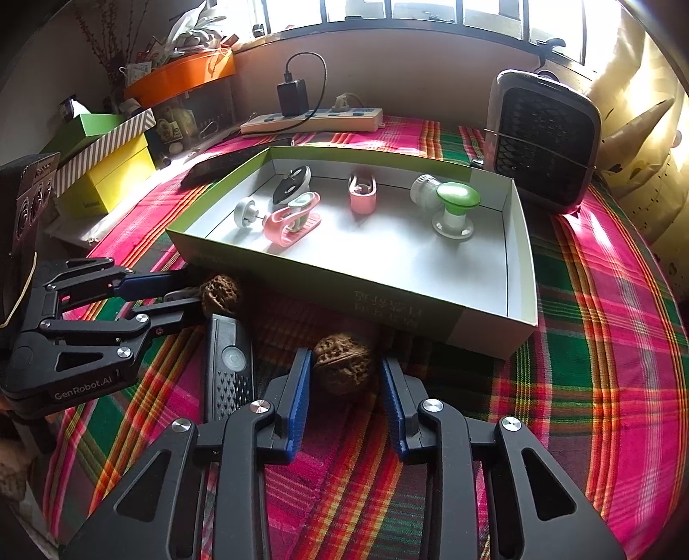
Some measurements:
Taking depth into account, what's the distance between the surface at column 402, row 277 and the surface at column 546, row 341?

10.2 centimetres.

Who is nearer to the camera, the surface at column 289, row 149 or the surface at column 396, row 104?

The surface at column 289, row 149.

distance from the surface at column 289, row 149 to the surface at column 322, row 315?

18.4 centimetres.

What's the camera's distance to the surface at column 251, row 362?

12.2 centimetres.

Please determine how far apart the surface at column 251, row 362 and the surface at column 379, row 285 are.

7.2 centimetres.

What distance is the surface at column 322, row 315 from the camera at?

14.9 centimetres.

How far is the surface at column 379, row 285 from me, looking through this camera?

11.5 centimetres.

